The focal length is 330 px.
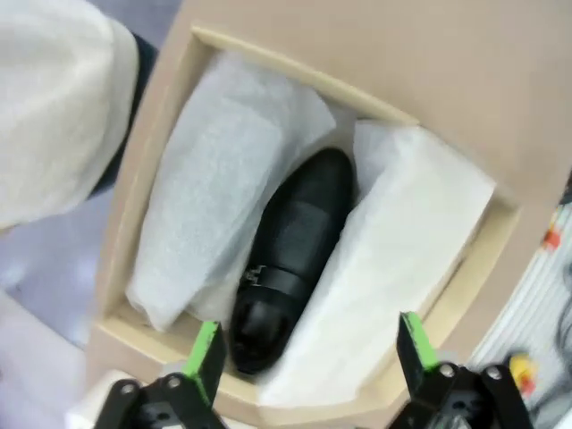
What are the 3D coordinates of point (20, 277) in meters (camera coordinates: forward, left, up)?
(1.691, 1.728, -0.356)

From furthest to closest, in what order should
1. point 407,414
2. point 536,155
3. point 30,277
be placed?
point 30,277, point 536,155, point 407,414

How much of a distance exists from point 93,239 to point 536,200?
68.09 inches

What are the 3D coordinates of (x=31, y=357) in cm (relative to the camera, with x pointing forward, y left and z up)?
(167.8, 171.6, -93.3)

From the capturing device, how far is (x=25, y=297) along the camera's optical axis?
5.665 ft

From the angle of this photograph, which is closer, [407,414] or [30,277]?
[407,414]

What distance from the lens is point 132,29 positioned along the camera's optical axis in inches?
46.89

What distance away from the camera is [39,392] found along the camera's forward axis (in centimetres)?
168.7

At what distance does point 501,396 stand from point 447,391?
0.02 meters

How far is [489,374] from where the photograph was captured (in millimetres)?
74

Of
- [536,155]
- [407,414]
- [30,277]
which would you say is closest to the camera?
[407,414]

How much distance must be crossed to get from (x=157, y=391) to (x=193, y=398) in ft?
0.04

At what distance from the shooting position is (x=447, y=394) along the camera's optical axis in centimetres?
7.3

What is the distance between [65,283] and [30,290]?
0.41m

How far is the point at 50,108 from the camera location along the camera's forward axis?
0.891ft

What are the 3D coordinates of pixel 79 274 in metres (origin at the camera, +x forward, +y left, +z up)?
(1.574, 1.100, -0.279)

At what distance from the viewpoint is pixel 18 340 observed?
1.69 metres

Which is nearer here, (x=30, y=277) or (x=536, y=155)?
(x=536, y=155)

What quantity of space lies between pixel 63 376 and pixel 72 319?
43.7cm

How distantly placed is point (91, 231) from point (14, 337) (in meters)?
1.24

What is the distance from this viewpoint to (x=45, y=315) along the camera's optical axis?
172.8 centimetres

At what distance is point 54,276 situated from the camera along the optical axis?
1620 mm
